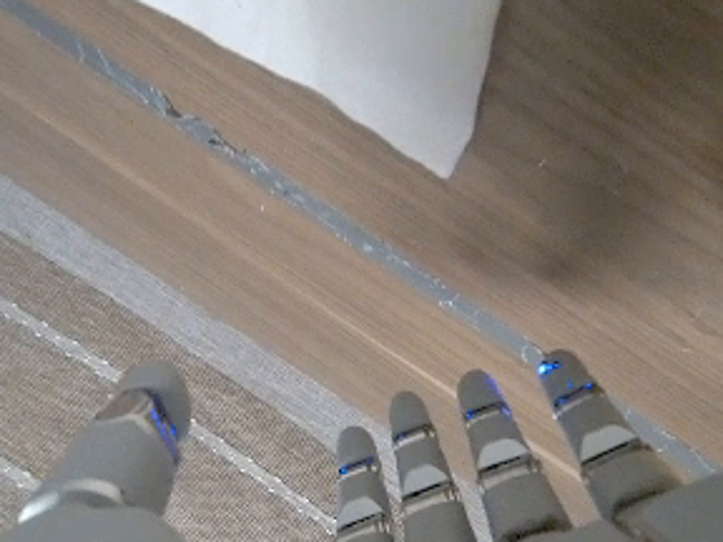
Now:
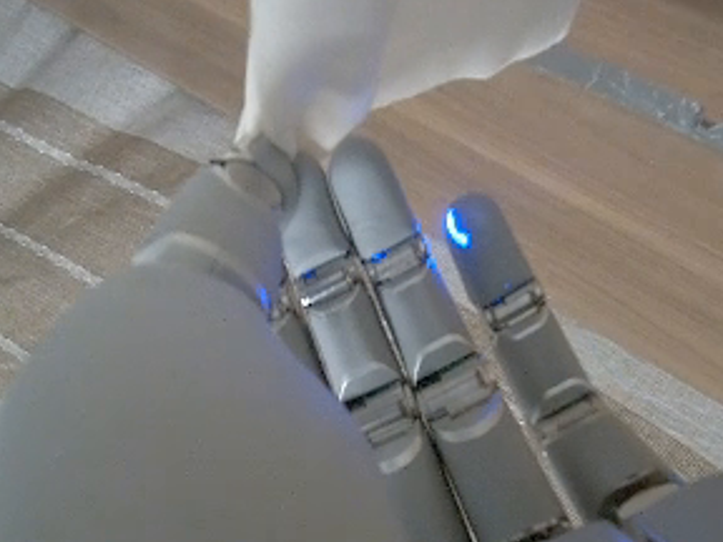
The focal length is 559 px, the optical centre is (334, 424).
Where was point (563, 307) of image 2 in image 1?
[192, 298]
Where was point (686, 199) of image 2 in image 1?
[206, 190]
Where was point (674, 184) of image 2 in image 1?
[191, 174]
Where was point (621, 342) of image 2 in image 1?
[245, 333]
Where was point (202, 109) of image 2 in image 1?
out of view
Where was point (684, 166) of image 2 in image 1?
[186, 156]
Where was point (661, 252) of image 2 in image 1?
[220, 242]
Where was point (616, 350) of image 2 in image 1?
[243, 341]
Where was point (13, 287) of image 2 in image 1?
out of view
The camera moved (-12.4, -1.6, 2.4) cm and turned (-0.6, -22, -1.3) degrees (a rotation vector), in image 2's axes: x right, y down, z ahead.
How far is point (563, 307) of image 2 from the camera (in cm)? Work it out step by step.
In image 1: (192, 298)
Lens distortion: small, but non-square pixels can throw off triangulation
Depth by eye ≈ 47.4 cm
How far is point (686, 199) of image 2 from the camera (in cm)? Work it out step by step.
In image 1: (206, 190)
Lens distortion: small, but non-square pixels can throw off triangulation
Depth by eye ≈ 27.8 cm
